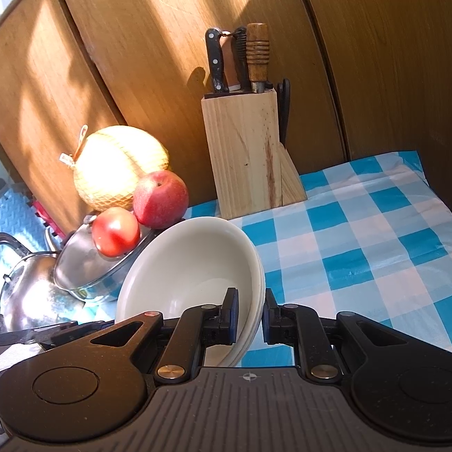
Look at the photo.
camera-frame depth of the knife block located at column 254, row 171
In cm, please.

41.4 centimeters.

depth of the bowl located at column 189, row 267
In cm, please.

18.1 centimeters.

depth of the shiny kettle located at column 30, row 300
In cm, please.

35.6 centimeters.

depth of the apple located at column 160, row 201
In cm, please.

33.9 centimeters.

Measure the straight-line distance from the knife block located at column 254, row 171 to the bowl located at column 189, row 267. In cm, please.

About 27.0 centimeters.

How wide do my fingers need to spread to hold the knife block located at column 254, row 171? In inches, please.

That'd be about 4.5 inches.

